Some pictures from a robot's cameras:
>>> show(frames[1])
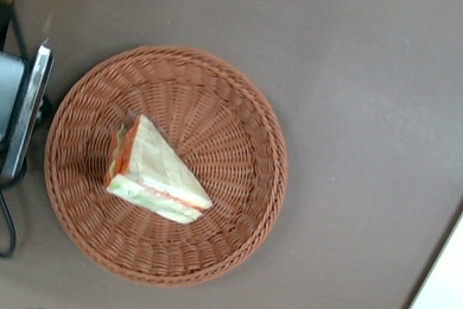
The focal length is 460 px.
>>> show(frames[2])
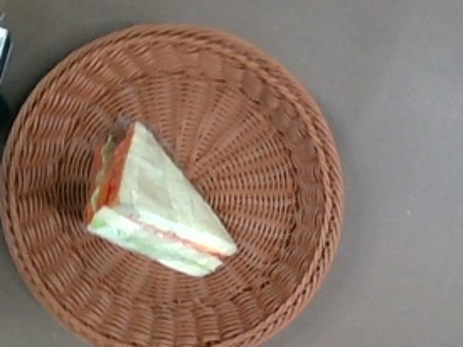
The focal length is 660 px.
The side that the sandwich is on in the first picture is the left.
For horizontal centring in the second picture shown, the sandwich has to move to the right.
